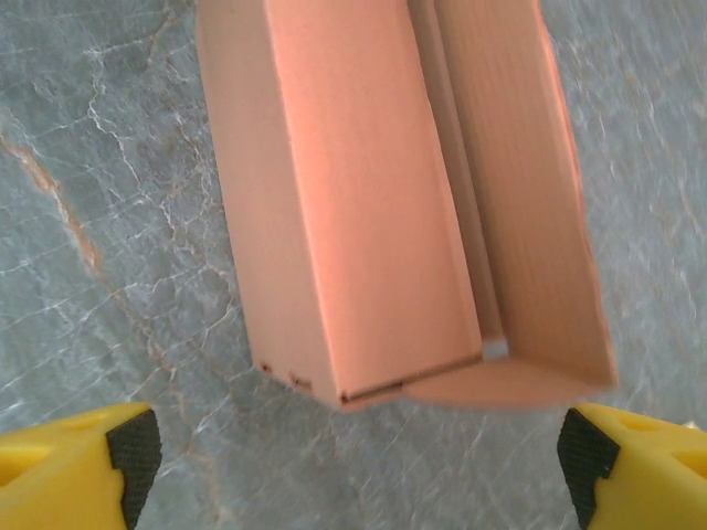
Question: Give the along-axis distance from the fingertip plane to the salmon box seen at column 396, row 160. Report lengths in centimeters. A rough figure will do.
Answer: 5

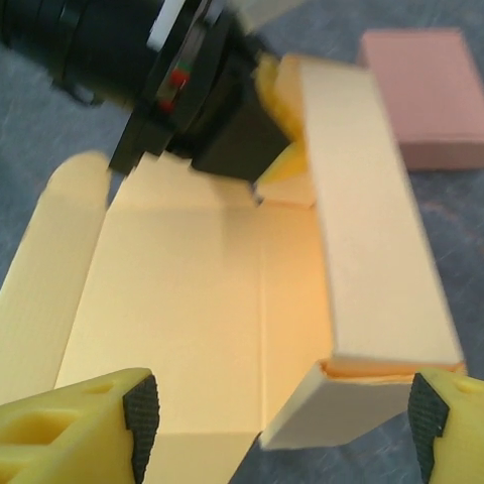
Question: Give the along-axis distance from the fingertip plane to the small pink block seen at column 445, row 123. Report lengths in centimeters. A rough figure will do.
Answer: 28

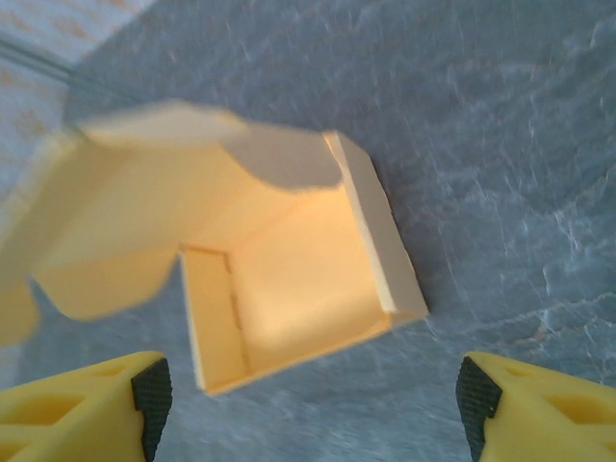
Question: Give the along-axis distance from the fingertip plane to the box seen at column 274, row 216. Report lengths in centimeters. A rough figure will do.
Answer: 18

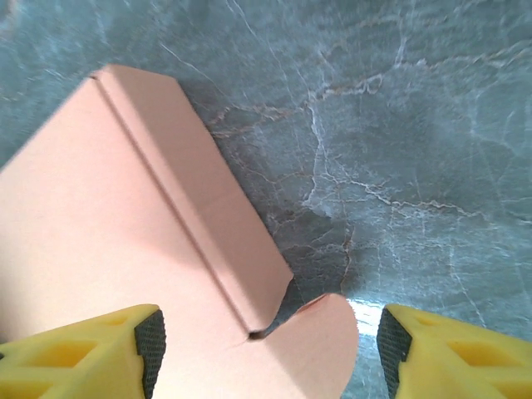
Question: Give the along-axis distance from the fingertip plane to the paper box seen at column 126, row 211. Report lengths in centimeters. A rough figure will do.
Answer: 3

